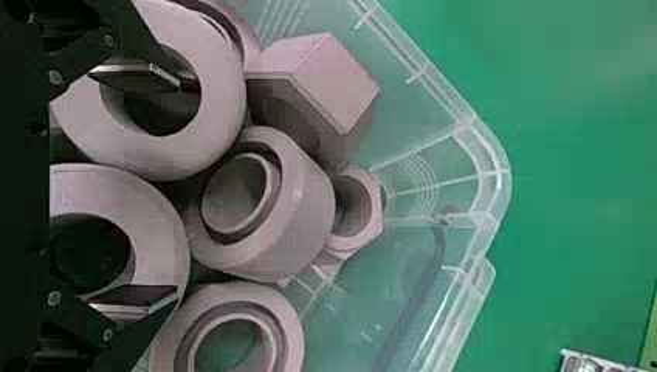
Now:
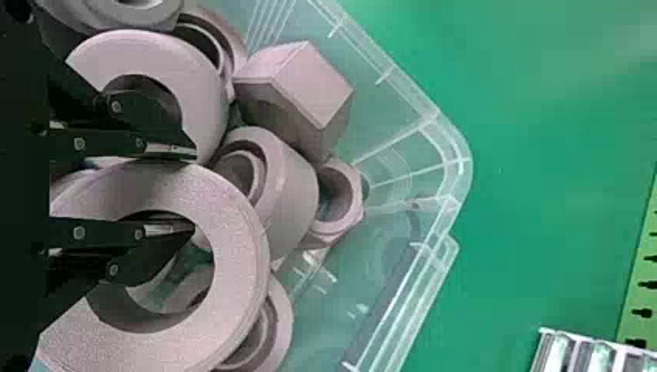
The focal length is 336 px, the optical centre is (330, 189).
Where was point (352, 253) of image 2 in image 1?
[369, 270]
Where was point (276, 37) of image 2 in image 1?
[292, 29]
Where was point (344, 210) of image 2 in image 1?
[363, 223]
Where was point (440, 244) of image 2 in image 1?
[476, 268]
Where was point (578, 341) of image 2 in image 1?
[607, 368]
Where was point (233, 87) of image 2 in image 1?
[244, 83]
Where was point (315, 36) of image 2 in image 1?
[338, 27]
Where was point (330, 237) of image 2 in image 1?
[347, 254]
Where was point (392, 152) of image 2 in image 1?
[418, 160]
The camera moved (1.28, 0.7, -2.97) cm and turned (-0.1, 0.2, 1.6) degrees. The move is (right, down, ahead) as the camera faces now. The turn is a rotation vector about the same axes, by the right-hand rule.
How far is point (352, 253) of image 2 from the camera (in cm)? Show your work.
In image 1: (369, 270)
Lens distortion: small
With the camera's turn undone = (369, 270) rotated by (0.1, -0.2, -1.6) degrees = (370, 268)
Shift in x = 370 - 352 = 18 px
Pixels from centre = 370 - 330 = 40 px
Depth = (focal length × move right - pixels from centre × move ahead) / shift = (336 × 1.28 - 40 × (-2.97)) / 18 = (430.08 - (-118.8)) / 18 = 548.88 / 18 = 30.5 cm
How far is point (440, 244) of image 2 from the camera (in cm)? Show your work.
In image 1: (476, 268)
Lens distortion: small
With the camera's turn undone = (476, 268) rotated by (0.1, -0.2, -1.6) degrees = (477, 263)
Shift in x = 477 - 440 = 37 px
Pixels from centre = 477 - 330 = 147 px
Depth = (focal length × move right - pixels from centre × move ahead) / shift = (336 × 1.28 - 147 × (-2.97)) / 37 = (430.08 - (-436.59)) / 37 = 866.67 / 37 = 23.4 cm
